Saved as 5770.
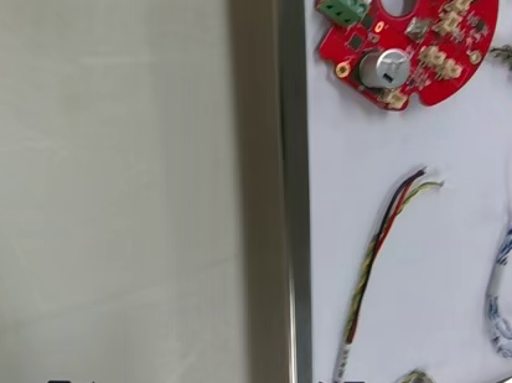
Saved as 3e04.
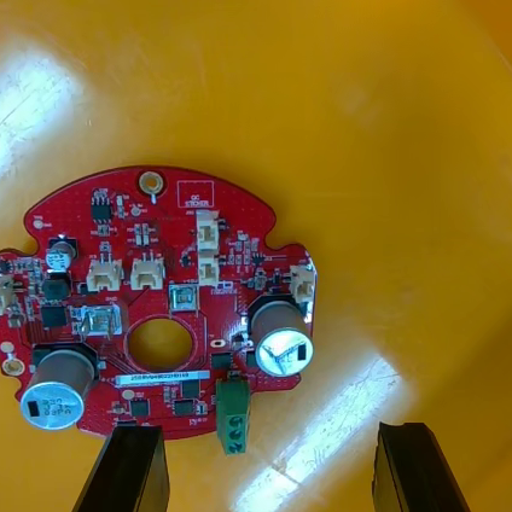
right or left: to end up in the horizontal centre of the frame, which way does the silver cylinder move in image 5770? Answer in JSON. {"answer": "left"}
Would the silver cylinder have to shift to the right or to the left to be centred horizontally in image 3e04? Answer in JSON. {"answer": "right"}
